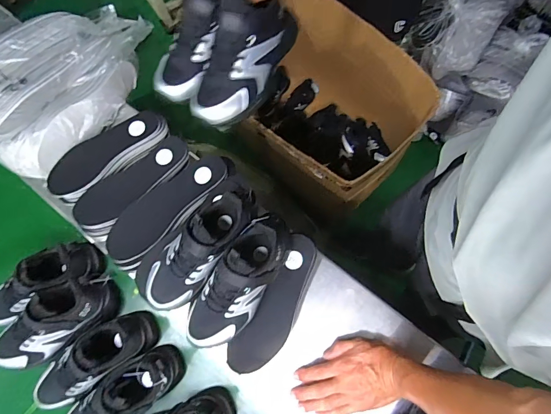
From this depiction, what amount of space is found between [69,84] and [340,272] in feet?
1.859

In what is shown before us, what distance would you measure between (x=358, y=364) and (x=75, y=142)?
60.0 centimetres

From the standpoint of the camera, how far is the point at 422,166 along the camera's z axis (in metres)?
1.305

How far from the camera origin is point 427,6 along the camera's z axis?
1.100 metres

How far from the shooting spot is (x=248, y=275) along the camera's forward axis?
19.37 inches

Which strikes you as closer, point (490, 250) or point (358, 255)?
point (490, 250)

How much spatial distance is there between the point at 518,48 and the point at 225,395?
4.026 feet

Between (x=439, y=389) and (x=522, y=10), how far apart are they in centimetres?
143.0

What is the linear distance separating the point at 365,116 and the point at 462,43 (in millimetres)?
362

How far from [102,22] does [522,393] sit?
84.2cm

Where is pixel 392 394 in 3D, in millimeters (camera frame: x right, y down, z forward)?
(169, 270, 535)

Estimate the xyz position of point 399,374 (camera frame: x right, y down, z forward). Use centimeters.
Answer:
(17.4, 23.5, 51.9)

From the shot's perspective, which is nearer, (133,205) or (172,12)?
(133,205)

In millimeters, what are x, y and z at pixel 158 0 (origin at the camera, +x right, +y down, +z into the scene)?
(-420, -740, 1331)

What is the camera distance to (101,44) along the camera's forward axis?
0.636 m

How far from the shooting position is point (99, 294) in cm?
60.8

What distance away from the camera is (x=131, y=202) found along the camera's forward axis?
63.4 centimetres

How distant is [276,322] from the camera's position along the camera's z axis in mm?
570

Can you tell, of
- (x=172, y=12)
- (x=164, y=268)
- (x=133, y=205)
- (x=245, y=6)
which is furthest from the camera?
(x=172, y=12)

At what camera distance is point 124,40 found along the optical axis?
26.99 inches

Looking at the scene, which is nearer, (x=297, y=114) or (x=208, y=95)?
(x=208, y=95)

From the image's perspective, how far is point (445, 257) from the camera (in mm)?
516

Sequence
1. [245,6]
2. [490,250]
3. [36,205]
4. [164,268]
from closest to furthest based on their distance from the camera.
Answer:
[490,250] → [245,6] → [164,268] → [36,205]
